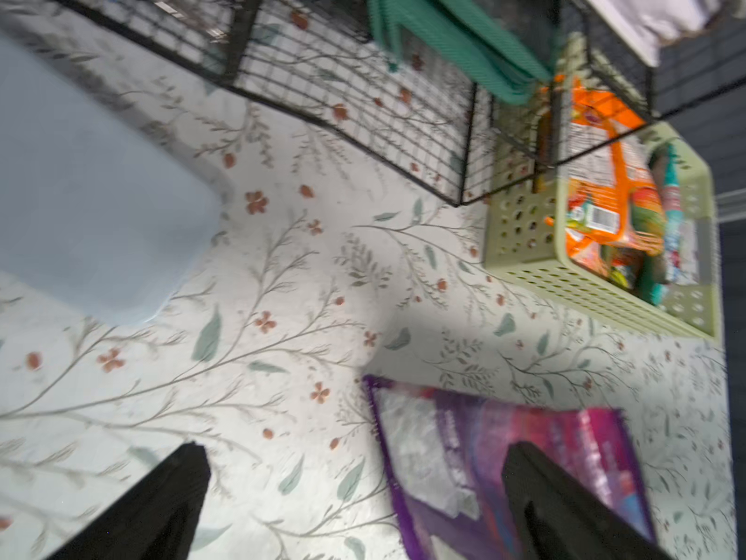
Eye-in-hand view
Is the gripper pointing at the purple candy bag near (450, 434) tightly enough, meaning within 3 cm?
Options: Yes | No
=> No
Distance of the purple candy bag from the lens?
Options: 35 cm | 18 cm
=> 18 cm
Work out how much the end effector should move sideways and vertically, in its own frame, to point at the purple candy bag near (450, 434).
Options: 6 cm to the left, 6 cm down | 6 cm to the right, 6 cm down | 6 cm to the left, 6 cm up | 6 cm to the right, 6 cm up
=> 6 cm to the right, 6 cm down
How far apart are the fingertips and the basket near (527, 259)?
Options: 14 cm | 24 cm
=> 24 cm
